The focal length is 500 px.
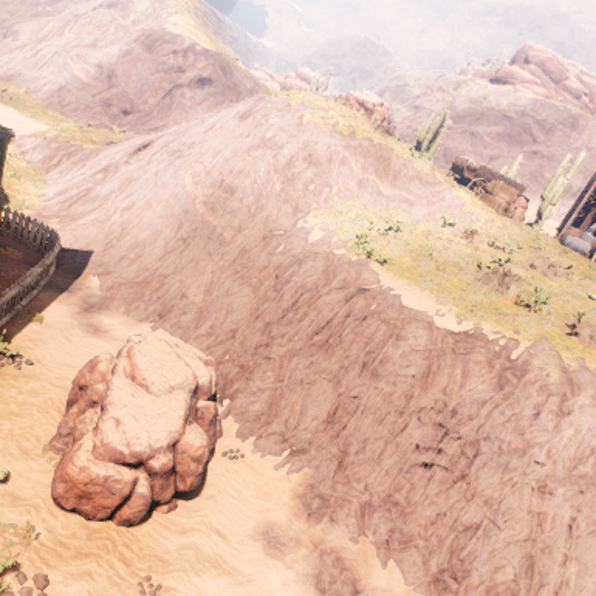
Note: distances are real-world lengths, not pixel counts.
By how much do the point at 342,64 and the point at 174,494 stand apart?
3202 inches

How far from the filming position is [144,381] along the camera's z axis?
9627 millimetres

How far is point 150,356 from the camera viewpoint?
1025 centimetres

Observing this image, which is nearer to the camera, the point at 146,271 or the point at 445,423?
the point at 445,423

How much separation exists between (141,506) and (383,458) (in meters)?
5.78

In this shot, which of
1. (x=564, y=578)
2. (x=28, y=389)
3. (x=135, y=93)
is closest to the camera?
(x=564, y=578)

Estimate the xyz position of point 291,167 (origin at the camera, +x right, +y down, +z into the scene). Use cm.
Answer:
(-26, -453, 1835)

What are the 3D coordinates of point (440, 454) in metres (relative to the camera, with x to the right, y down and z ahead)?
(3.27, 3.64, 11.19)

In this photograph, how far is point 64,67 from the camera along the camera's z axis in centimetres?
4438

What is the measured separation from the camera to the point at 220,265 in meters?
16.2

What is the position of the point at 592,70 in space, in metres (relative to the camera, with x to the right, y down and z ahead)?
(46.47, -35.42, 85.11)

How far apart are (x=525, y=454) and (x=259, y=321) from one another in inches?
303

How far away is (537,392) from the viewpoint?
1140 centimetres

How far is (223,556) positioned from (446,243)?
13199mm

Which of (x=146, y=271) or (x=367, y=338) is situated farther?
(x=146, y=271)

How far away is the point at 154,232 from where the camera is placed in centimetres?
1789

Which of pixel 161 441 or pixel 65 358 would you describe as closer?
pixel 161 441

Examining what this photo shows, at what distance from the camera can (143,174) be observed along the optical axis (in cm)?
2080

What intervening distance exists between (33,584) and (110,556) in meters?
1.24

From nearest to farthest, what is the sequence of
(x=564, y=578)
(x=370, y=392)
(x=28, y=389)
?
(x=564, y=578), (x=28, y=389), (x=370, y=392)

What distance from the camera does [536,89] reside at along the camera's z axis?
60477 mm

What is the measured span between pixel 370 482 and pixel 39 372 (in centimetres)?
825

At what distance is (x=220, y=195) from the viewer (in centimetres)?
1757
